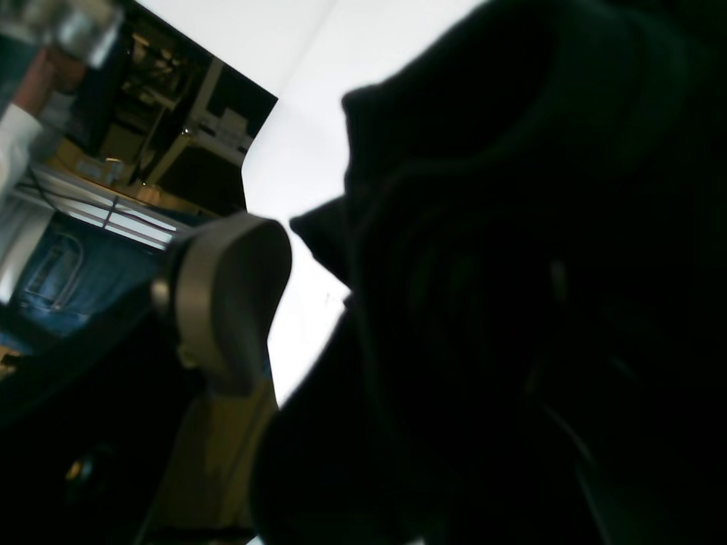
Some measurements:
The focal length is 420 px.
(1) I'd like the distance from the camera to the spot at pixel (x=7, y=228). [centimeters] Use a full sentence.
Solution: The estimated depth of the spot at pixel (x=7, y=228) from the camera is 73.4 centimeters.
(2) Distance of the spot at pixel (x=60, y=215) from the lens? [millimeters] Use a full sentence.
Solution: The spot at pixel (x=60, y=215) lies at roughly 784 millimeters from the camera.
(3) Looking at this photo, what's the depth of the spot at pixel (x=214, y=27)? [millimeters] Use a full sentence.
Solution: Relative to the camera, the spot at pixel (x=214, y=27) sits at a depth of 698 millimeters.
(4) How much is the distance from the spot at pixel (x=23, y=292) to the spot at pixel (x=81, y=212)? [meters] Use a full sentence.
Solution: The spot at pixel (x=23, y=292) and the spot at pixel (x=81, y=212) are 0.173 meters apart.
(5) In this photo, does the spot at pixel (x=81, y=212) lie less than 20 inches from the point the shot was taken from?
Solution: Nope
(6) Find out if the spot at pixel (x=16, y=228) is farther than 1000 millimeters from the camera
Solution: Nope
